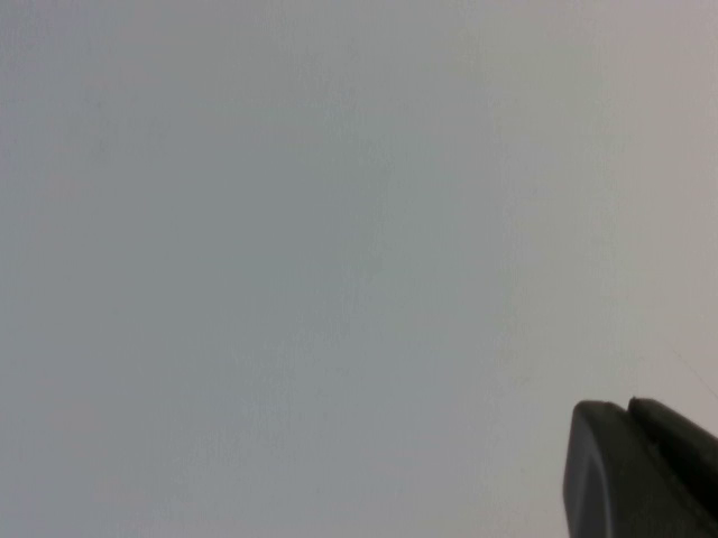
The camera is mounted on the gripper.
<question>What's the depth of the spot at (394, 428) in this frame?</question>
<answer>Roughly 557 millimeters from the viewpoint.</answer>
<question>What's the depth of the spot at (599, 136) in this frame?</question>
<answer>Roughly 538 millimeters from the viewpoint.</answer>
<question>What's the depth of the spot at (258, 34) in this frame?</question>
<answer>Roughly 491 millimeters from the viewpoint.</answer>
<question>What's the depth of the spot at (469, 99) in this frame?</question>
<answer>Roughly 520 millimeters from the viewpoint.</answer>
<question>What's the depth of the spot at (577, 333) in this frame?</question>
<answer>Roughly 562 millimeters from the viewpoint.</answer>
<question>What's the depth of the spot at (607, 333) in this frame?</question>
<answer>Roughly 564 millimeters from the viewpoint.</answer>
